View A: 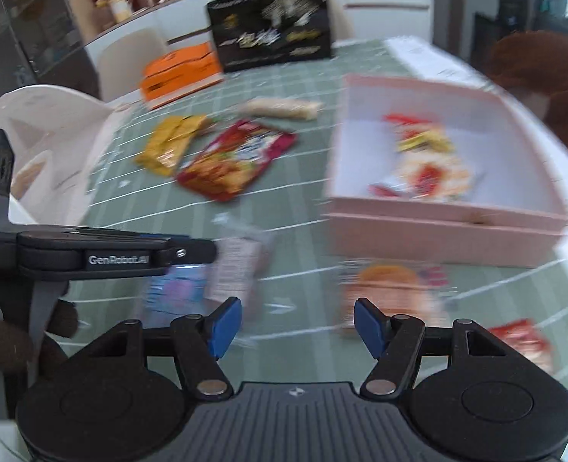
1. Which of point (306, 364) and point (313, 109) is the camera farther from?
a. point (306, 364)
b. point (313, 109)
b
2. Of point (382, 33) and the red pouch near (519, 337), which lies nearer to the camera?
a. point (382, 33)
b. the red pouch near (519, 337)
b
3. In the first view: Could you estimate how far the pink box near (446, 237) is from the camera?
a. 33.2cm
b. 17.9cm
b
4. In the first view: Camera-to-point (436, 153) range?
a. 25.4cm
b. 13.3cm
a
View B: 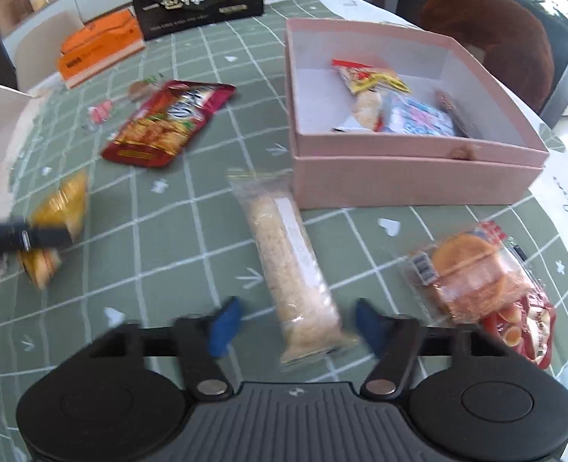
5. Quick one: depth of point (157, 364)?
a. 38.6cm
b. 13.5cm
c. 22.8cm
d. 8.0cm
b
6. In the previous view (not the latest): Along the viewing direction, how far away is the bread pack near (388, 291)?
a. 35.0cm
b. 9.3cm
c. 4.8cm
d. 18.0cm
d
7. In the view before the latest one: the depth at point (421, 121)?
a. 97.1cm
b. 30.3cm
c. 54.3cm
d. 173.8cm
b
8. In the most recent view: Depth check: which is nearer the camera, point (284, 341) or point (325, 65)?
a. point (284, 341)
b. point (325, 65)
a
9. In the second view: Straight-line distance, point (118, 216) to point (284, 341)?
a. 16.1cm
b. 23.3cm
a
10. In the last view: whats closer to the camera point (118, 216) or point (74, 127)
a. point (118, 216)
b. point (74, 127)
a
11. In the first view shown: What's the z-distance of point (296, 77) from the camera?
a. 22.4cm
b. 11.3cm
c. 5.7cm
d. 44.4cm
d
